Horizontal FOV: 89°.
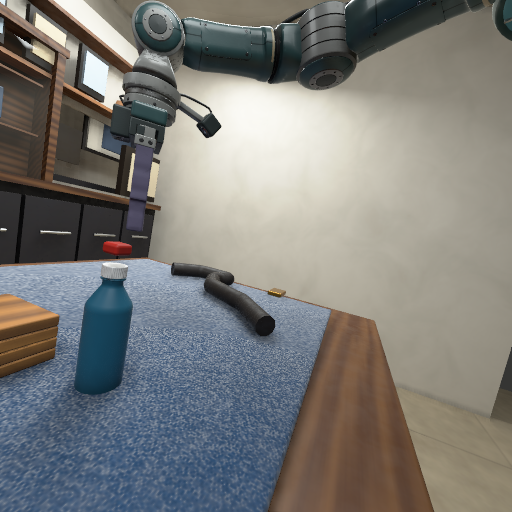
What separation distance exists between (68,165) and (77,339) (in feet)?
8.722

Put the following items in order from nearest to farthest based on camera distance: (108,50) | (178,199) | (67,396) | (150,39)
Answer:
(150,39)
(67,396)
(108,50)
(178,199)

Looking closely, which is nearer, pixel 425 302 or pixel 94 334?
pixel 94 334

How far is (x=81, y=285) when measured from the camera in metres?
0.765

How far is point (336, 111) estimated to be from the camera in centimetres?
227.5

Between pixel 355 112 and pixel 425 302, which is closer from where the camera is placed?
pixel 425 302

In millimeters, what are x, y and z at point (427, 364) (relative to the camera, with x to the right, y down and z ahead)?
(1373, 868, 2094)

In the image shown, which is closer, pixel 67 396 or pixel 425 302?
pixel 67 396

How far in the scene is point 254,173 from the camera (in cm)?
255.1

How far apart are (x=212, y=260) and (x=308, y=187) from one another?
1204 millimetres

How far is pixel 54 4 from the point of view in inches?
66.62

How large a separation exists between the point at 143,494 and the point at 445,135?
8.594 feet

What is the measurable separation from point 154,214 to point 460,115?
2803mm

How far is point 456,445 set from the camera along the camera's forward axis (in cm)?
159.6

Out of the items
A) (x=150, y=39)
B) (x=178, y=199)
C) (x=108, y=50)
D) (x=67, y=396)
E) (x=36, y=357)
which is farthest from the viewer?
(x=178, y=199)

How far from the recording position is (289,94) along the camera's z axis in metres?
2.411

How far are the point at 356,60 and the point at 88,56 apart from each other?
2.432m

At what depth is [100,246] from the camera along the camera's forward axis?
2210 mm

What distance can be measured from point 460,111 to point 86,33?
9.312 feet

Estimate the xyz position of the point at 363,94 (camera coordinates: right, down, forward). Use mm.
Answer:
(903, -1356, 2197)

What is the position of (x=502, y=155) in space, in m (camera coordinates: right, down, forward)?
(1.784, -0.727, 1.893)

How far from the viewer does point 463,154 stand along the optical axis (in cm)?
197.3

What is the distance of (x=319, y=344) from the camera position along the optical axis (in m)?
0.676
